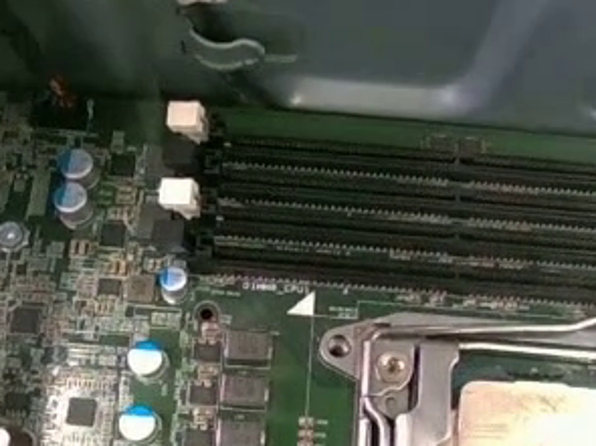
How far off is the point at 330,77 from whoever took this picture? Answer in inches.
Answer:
8.3 in
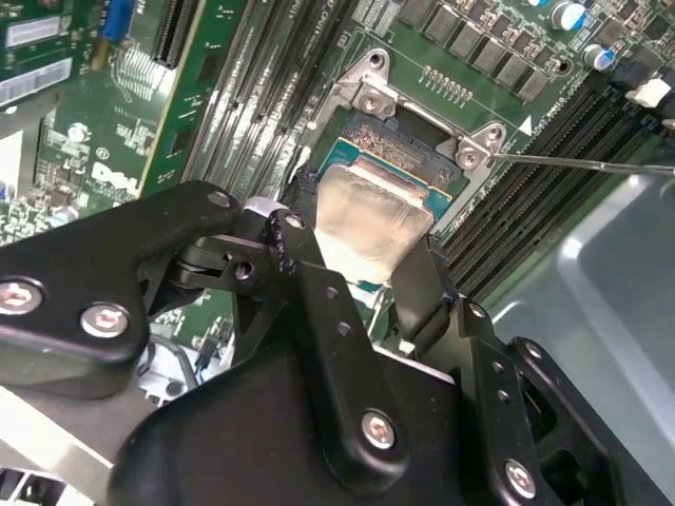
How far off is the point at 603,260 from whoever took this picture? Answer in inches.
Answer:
7.0 in
